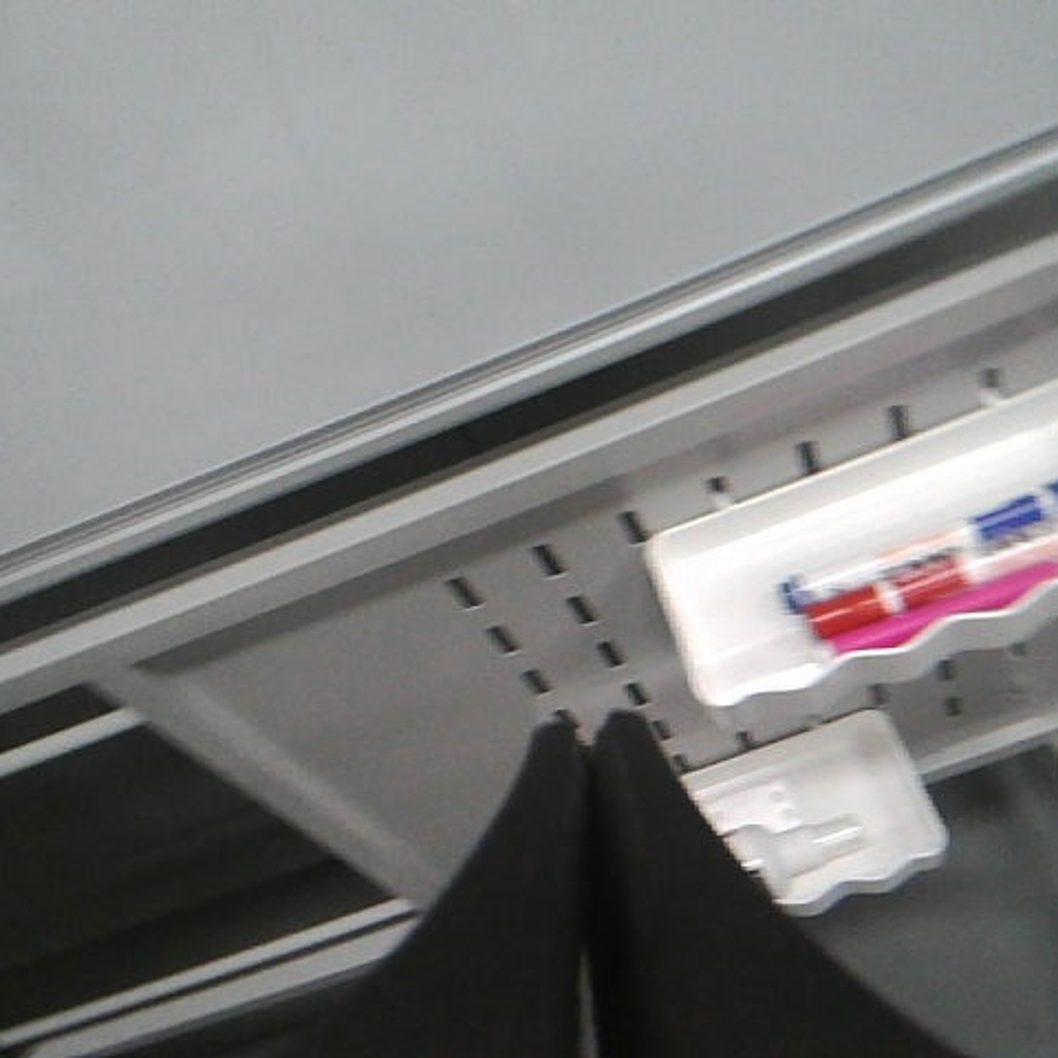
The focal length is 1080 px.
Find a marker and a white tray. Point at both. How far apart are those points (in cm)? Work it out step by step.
Marker: at (977, 534), depth ≈ 43.1 cm
White tray: at (717, 567), depth ≈ 45.4 cm
Difference across the image ≈ 10.2 cm
Depth difference = 45.4 - 43.1 = 2.3 cm
Total distance = √(difference across the image² + depth difference²) = √(10.2² + 2.3²) = 10.5 cm
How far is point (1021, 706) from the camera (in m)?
0.66
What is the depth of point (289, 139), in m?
0.30
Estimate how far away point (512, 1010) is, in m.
0.07
